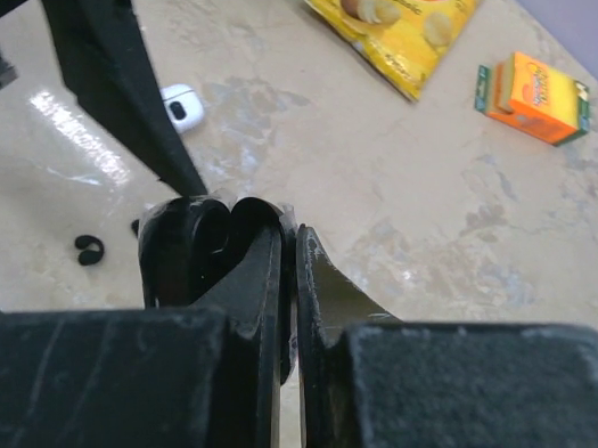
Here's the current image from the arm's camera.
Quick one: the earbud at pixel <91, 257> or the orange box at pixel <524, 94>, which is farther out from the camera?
The orange box, by depth.

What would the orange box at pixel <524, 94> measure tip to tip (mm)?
I'd put the orange box at pixel <524, 94> at 143mm.

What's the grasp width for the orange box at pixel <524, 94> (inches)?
I'd put it at 3.2in.

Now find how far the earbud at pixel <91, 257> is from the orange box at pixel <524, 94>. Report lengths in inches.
Around 19.5in, point to point.

